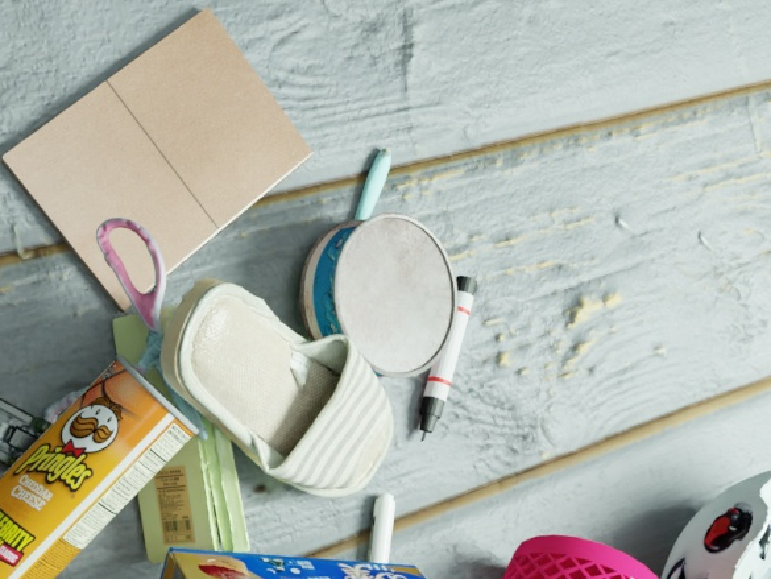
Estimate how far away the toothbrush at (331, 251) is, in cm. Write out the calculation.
Edge pixels: (375, 149), (318, 338)
Physical span across the view: about 16.1 cm
Span in pixels = sqrt((375 - 318)^2 + (338 - 149)^2) = 197 px
Focal length: about 1210 px
Depth = focal length * physical span / span in pixels = 1210 * 16.1 / 197 = 98.9 cm
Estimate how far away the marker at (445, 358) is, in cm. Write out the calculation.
Edge pixels: (469, 277), (423, 438)
Physical span across the view: about 14.0 cm
Span in pixels = sqrt((469 - 423)^2 + (438 - 277)^2) = 167 px
Depth = focal length * physical span / span in pixels = 1210 * 14.0 / 167 = 101.4 cm
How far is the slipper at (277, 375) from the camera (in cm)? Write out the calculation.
Edge pixels: (184, 295), (377, 472)
Physical span across the view: about 18.8 cm
Span in pixels = sqrt((377 - 184)^2 + (472 - 295)^2) = 262 px
Depth = focal length * physical span / span in pixels = 1210 * 18.8 / 262 = 86.8 cm
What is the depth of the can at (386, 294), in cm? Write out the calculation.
Edge pixels: (383, 213), (383, 376)
Physical span across the view: about 12.9 cm
Span in pixels = 376 - 213 = 163 px
Depth = focal length * physical span / span in pixels = 1210 * 12.9 / 163 = 95.8 cm
